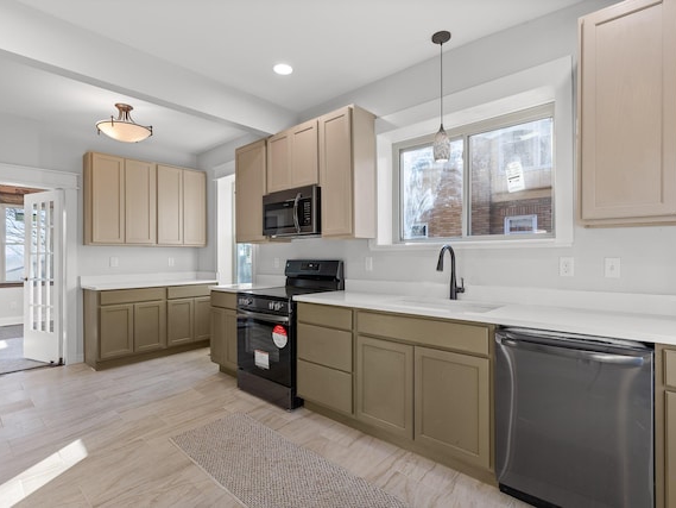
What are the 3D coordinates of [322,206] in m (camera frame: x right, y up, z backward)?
(-0.13, 0.40, -3.02)

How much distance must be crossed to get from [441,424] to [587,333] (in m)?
0.93

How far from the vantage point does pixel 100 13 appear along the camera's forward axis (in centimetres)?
223

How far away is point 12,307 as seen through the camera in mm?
6474

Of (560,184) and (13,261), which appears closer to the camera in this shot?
(560,184)

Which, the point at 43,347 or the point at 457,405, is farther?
the point at 43,347

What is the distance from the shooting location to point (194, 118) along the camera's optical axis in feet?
12.6

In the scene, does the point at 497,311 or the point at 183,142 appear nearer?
the point at 497,311

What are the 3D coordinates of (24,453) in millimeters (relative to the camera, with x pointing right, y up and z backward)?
(-1957, -1247, -2298)

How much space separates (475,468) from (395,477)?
450mm

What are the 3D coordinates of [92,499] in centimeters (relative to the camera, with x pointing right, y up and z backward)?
(-126, -125, -188)

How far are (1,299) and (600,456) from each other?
27.8 ft

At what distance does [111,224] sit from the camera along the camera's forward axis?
4.23 meters

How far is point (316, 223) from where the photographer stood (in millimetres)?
3026

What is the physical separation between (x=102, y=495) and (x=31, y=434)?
1097mm

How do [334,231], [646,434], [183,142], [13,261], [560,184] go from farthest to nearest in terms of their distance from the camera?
[13,261]
[183,142]
[334,231]
[560,184]
[646,434]

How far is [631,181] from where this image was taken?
65.4 inches

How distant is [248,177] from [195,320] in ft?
6.78

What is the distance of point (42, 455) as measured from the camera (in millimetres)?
2281

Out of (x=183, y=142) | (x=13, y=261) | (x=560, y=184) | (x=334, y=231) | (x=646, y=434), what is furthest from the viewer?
(x=13, y=261)

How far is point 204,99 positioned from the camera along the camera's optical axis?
3.04 m

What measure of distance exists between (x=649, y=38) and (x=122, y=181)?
481 cm

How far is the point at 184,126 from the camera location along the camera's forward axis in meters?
4.12
